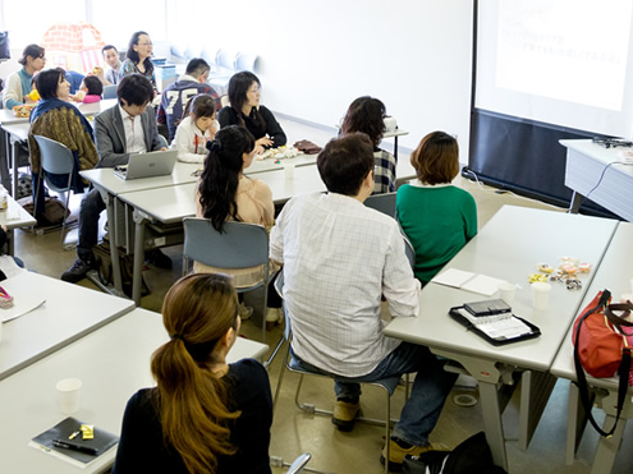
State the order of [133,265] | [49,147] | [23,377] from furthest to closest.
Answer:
[49,147] → [133,265] → [23,377]

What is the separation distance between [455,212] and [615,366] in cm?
130

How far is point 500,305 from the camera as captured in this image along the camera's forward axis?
2928 mm

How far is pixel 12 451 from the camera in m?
2.08

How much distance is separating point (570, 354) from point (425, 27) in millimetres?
6021

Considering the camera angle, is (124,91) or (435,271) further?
(124,91)

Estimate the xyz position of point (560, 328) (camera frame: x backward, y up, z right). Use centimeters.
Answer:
(-286, -32, 86)

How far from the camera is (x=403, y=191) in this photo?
3.65 metres

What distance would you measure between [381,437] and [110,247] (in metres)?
2.19

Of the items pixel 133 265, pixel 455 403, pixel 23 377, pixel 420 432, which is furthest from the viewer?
pixel 133 265

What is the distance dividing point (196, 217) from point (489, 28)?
428 cm

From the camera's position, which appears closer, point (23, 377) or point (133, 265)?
point (23, 377)

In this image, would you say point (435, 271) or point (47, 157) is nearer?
point (435, 271)

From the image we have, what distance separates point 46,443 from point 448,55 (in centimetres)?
657

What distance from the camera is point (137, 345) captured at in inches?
105

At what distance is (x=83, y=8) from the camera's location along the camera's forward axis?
12.8 m

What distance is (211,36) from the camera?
40.7 ft

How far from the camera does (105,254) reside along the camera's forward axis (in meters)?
4.92

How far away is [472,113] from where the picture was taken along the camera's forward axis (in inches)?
305

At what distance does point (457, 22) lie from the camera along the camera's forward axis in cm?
771

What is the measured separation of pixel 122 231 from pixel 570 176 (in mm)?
3341

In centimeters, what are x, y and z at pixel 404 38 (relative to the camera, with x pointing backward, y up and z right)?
(-850, 208, 92)

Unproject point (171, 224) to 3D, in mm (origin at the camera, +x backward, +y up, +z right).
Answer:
(-4617, 73, -828)
